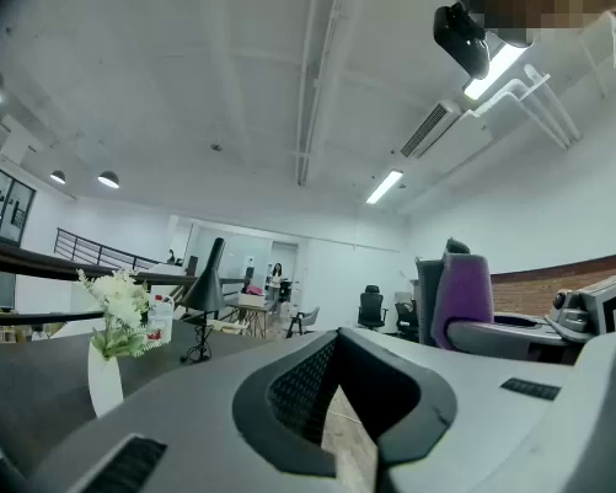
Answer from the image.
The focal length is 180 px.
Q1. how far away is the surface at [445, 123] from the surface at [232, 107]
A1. 9.5 feet

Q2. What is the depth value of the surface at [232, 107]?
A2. 7.8 feet

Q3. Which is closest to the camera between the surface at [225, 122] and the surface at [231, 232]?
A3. The surface at [225, 122]

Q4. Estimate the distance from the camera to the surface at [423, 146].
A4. 5.5 feet

